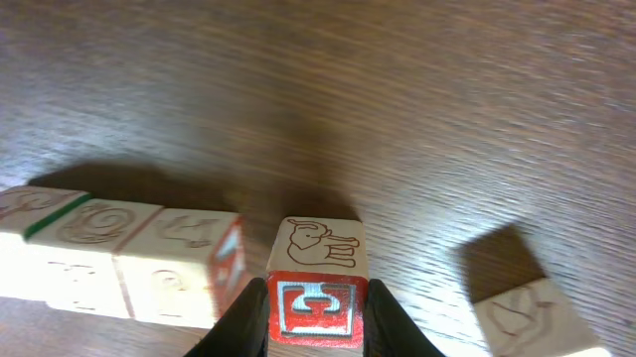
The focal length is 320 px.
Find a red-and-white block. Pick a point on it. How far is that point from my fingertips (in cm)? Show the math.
Where the fingertips would meet: at (314, 296), depth ≈ 9.5 cm
Red-and-white block: at (316, 266), depth ≈ 9.0 cm
Ahead = object depth − fingertip depth = 9.0 − 9.5 = -0.5 cm
Right of the fingertips ≈ 0.1 cm
Down from the fingertips ≈ -1.0 cm
Total distance = √(ahead² + right² + down²) = √((-0.5)² + 0.1² + (-1.0)²) = 1.1 cm
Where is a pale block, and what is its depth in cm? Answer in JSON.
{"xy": [74, 247], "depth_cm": 10.0}
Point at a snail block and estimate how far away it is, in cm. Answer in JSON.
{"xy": [182, 259], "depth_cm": 9.9}
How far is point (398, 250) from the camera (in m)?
0.121
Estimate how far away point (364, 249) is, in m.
0.099
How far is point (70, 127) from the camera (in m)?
0.117
